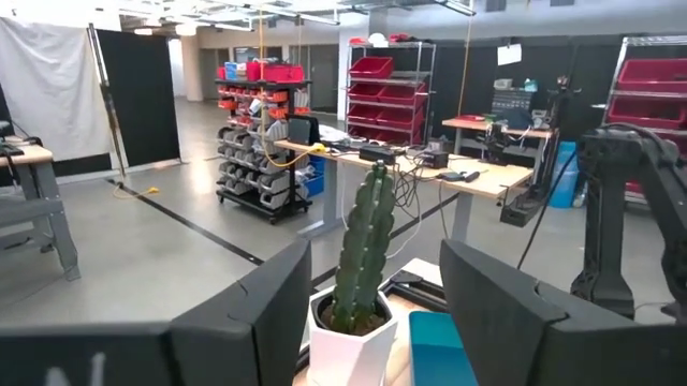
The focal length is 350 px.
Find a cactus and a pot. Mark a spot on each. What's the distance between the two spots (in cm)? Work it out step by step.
Cactus: at (370, 218), depth: about 45.0 cm
Pot: at (349, 357), depth: about 48.4 cm
Offset across the image: about 19.9 cm
Depth offset = 48.4 - 45.0 = 3.4 cm
Total distance = sqrt(offset across the image^2 + depth offset^2) = sqrt(19.9^2 + 3.4^2) = 20.2 cm
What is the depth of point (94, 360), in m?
0.034
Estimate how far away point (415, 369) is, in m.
0.612
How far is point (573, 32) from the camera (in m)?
4.406
